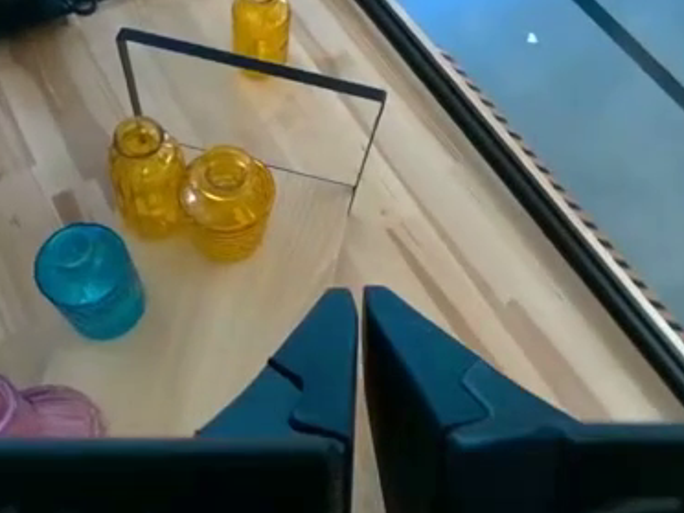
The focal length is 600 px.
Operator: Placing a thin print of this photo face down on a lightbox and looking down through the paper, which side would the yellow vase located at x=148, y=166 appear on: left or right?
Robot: Right.
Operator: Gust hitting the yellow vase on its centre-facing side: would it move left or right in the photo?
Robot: Left.
